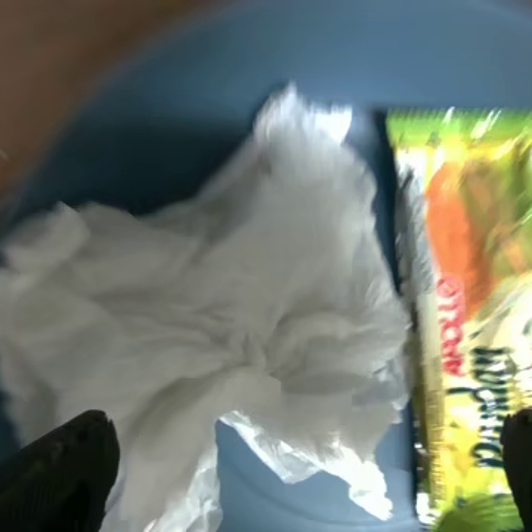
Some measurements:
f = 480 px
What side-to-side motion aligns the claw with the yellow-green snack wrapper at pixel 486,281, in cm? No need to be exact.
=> Looks like 6 centimetres right.
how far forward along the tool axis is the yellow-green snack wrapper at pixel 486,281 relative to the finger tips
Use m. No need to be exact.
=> 0.06 metres or so.
